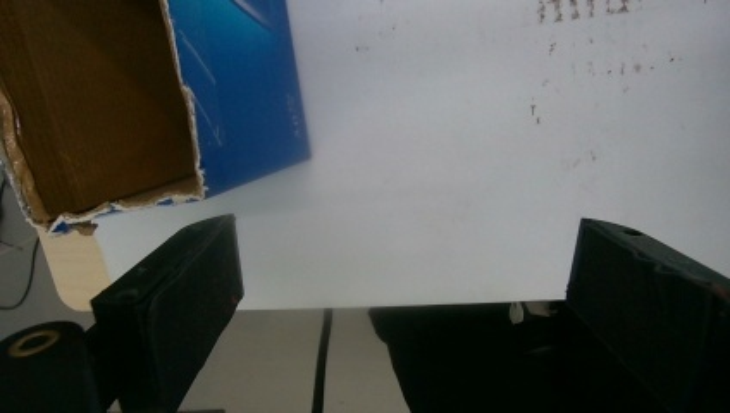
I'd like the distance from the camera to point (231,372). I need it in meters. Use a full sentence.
Point (231,372) sits 1.186 m from the camera.
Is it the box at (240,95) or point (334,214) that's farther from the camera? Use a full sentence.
Of the box at (240,95) and point (334,214), the camera is farther from point (334,214).
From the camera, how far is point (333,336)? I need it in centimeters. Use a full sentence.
From the viewpoint of this photo, point (333,336) is 110.6 cm away.
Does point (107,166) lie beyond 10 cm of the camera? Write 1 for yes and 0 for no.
1
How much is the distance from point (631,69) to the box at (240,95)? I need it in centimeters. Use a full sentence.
The real-world distance between point (631,69) and the box at (240,95) is approximately 27.5 cm.
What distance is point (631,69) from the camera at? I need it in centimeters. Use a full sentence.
The distance between the lens and point (631,69) is 27.2 cm.
